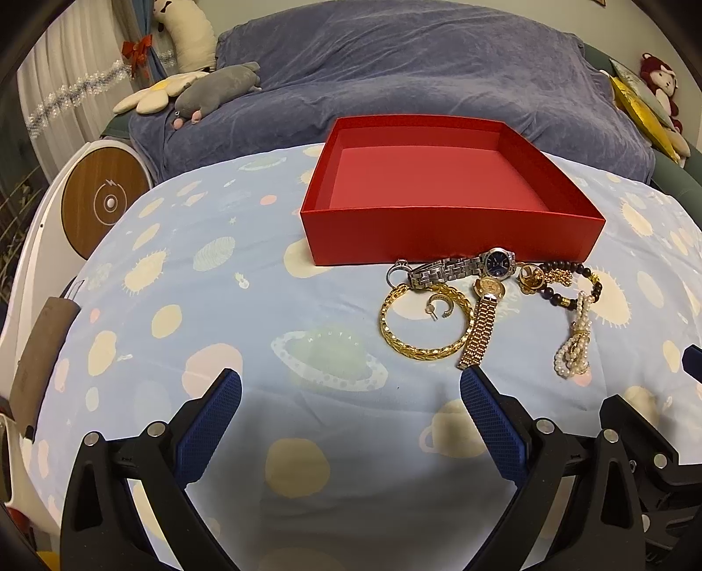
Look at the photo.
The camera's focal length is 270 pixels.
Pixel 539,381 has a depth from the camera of 128 millimeters.
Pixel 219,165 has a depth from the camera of 394 millimeters.
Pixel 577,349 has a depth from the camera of 126 millimeters.
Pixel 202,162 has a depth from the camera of 817 millimeters.
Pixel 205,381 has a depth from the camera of 153 millimeters.
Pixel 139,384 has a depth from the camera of 152 millimeters.
